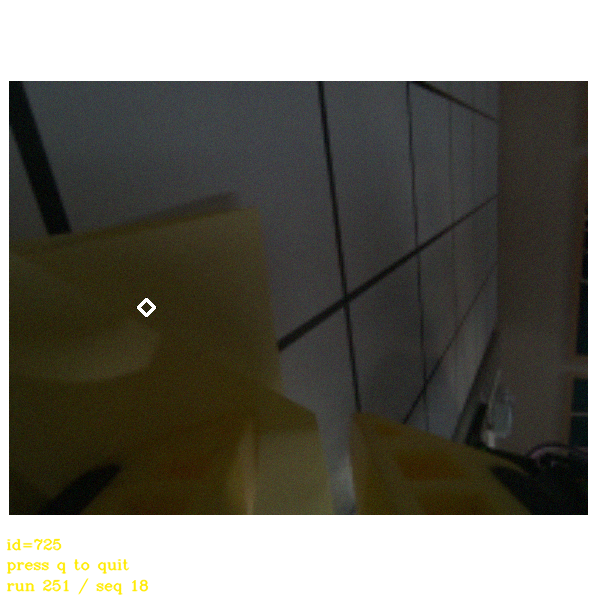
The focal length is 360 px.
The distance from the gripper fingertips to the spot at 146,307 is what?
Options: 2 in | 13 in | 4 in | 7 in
2 in
